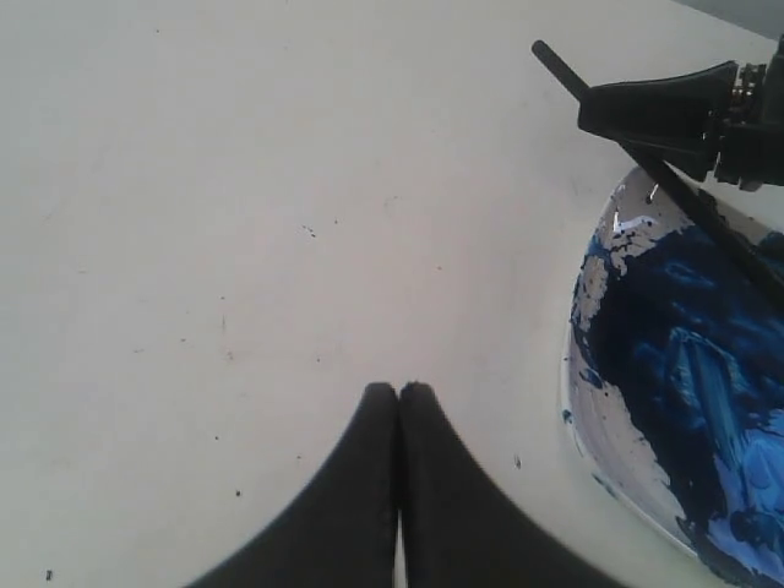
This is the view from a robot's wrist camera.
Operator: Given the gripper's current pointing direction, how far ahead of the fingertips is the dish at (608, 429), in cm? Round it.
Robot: 12 centimetres from the fingertips.
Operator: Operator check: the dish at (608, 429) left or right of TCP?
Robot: Right, I think.
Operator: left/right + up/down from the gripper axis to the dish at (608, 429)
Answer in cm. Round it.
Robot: The gripper should go 9 centimetres right and 9 centimetres down.
